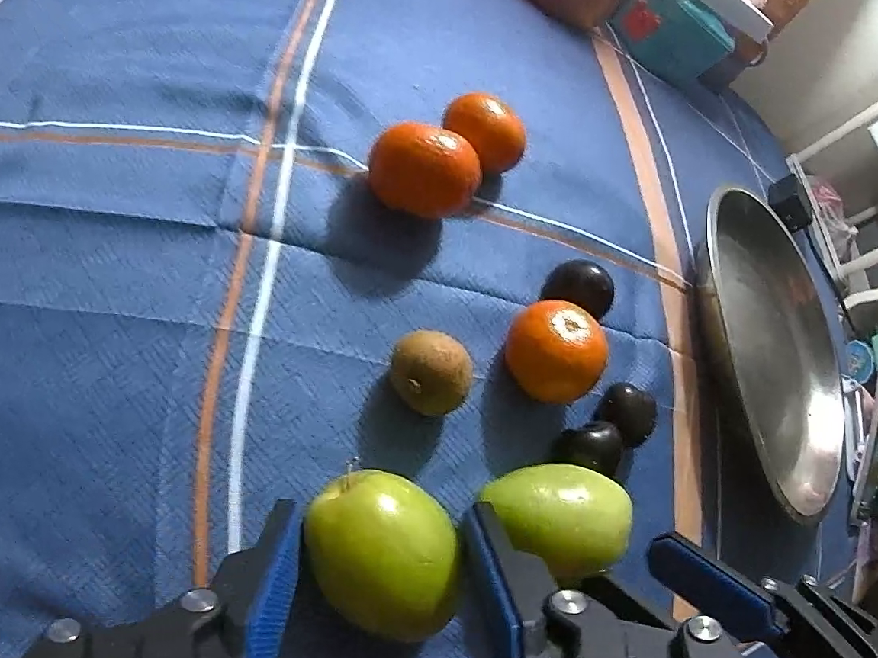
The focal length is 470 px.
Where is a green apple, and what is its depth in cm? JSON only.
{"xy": [380, 538], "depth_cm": 10.6}
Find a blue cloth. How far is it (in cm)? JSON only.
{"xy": [113, 218], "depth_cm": 13.3}
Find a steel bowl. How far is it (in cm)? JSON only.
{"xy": [761, 311], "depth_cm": 26.2}
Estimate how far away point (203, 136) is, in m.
0.149
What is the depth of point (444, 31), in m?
0.206
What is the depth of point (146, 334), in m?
0.130
